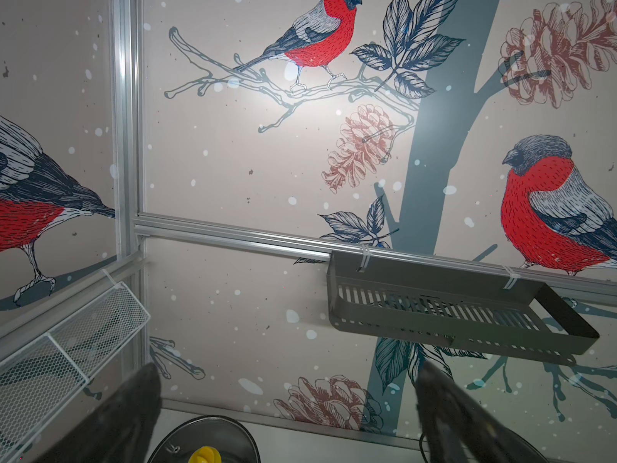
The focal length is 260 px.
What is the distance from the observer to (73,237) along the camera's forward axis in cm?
38.4

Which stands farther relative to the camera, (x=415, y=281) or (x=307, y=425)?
(x=307, y=425)

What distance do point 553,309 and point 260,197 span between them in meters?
0.564

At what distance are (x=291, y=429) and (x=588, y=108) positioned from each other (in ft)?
2.785

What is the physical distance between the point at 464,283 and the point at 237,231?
0.449 metres

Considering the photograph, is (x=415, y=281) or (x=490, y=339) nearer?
(x=490, y=339)

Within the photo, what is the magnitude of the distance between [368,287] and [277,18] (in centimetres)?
49.0

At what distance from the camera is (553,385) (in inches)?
25.67

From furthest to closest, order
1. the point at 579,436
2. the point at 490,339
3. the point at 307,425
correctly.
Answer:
the point at 579,436
the point at 307,425
the point at 490,339

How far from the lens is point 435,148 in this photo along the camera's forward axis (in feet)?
1.715

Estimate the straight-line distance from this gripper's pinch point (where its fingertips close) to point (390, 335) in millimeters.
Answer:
378

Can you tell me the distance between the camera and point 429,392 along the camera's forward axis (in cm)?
9.1

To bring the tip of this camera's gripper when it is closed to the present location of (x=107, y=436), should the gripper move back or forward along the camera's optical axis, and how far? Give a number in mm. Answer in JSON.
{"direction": "back", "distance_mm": 31}

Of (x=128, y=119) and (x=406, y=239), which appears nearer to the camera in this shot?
(x=128, y=119)

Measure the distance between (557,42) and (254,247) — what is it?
2.088 ft

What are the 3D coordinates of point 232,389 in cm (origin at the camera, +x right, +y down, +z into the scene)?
(-18.8, 36.1, 62.9)

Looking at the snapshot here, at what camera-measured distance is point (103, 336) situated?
0.366 m

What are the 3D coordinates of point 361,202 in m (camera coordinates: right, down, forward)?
(0.105, -0.055, 0.541)

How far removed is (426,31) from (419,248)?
0.379 m

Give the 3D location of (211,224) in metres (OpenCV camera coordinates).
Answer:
(-0.194, -0.013, 0.500)

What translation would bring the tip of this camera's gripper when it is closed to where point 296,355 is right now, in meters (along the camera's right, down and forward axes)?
(-0.023, 0.224, 0.522)

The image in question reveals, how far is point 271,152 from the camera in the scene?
1.655 ft

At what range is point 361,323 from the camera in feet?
1.413

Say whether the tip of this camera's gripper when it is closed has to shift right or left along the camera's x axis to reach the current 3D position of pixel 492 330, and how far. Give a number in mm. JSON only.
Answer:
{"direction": "right", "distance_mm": 281}

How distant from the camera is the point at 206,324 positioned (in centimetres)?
58.7

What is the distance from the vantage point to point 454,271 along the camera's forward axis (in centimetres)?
51.9

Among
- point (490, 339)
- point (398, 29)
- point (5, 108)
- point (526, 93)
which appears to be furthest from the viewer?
point (526, 93)
